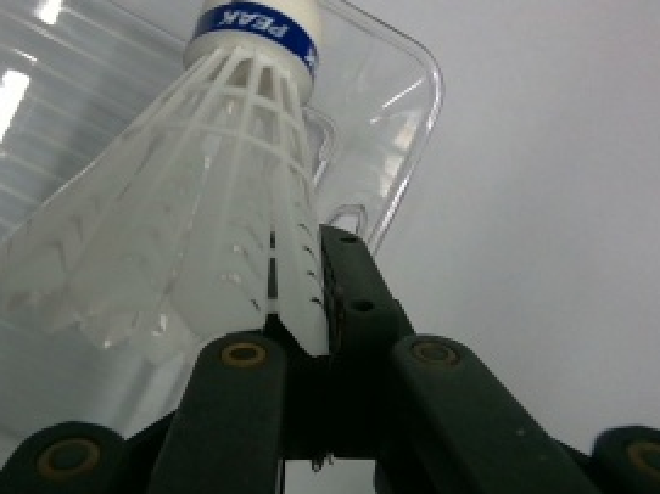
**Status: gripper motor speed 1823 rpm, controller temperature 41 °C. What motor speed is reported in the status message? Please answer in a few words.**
1823 rpm

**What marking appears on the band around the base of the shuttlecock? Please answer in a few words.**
The word "PEAK" in white lettering

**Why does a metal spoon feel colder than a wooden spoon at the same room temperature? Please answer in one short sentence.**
Metal conducts heat away from the hand more quickly than wood does.

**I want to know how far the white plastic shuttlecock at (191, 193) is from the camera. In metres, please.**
0.092

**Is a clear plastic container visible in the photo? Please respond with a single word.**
Yes

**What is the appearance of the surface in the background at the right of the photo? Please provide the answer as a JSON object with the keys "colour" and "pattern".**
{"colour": "light grey", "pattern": "plain"}

